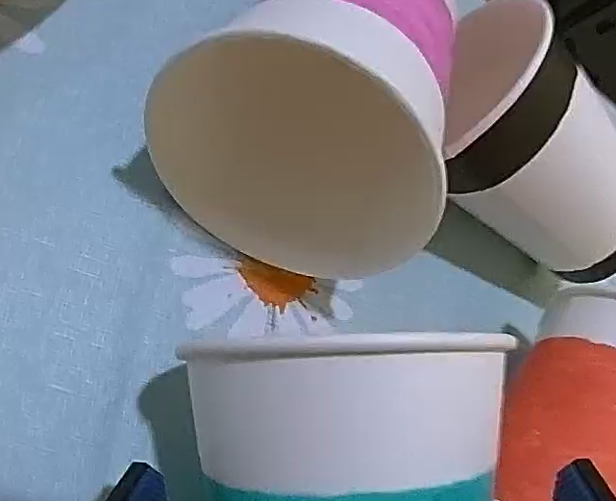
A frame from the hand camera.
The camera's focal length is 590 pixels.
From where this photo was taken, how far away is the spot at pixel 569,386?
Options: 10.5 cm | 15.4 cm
15.4 cm
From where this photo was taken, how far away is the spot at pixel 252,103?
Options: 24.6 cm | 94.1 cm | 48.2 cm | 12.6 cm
12.6 cm
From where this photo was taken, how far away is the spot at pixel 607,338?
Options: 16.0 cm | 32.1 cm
16.0 cm
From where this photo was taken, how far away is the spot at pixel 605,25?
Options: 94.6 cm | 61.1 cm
94.6 cm
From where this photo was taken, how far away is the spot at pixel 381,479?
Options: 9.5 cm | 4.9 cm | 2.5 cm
9.5 cm
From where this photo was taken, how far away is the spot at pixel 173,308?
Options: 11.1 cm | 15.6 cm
15.6 cm
